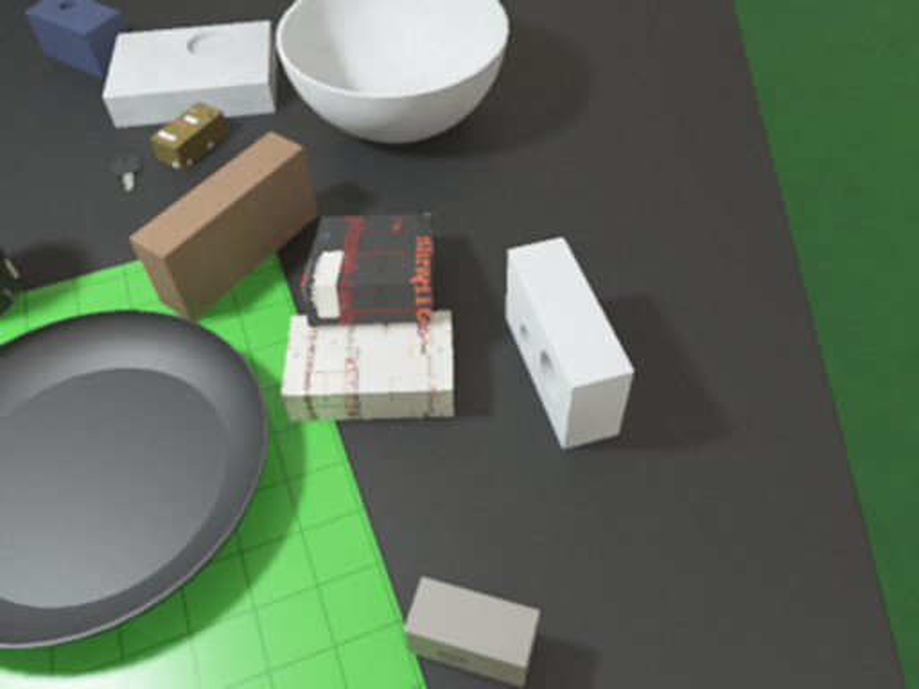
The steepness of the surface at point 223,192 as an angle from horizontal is 0°.
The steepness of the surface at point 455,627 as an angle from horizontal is 0°.
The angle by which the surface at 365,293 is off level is 70°.
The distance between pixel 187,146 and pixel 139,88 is 85 millimeters.
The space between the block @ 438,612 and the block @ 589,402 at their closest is 123 millimeters.
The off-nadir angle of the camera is 38°.
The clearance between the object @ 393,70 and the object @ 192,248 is 54 millimeters.
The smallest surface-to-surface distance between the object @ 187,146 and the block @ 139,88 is 7 millimeters.
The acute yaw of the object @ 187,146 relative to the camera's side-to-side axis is 59°.
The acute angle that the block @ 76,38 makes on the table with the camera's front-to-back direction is 57°.
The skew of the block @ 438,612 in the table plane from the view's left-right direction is 17°.
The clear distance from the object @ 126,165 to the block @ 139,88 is 50 millimeters.
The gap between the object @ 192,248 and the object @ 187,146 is 104 millimeters.
